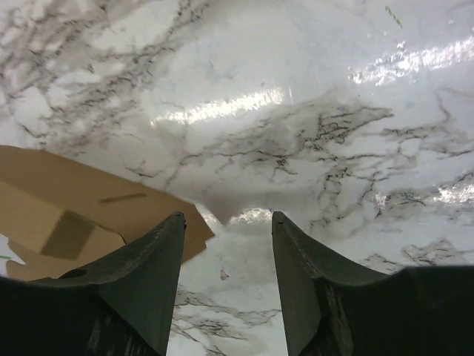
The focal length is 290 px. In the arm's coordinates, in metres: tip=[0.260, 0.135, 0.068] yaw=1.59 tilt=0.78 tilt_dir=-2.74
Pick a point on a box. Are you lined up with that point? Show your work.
Box: at (68, 213)
Going straight down, the gripper lands at: (255, 198)
Gap right in the image ≈ -0.068 m
Gap up in the image ≈ 0.006 m, after correcting for the viewing angle (in raw pixels, the point is below the landing spot)
Image right, in the arm's axes = (cos(yaw), sin(yaw)) = (cos(1.59), sin(1.59)) = (-0.019, 1.000)
Image up, in the arm's axes = (-sin(yaw), cos(yaw)) = (-1.000, -0.019)
Move = gap right × image right + gap up × image up = -0.068 × (-0.019, 1.000) + 0.006 × (-1.000, -0.019) = (-0.005, -0.068) m
Target = tip + move = (0.260, 0.135) + (-0.005, -0.068) = (0.255, 0.067) m
Distance to move = √((-0.005)² + (-0.068)²) = 0.068 m
Lined up (within 0.02 m)? 0.068 ≥ 0.02, so no
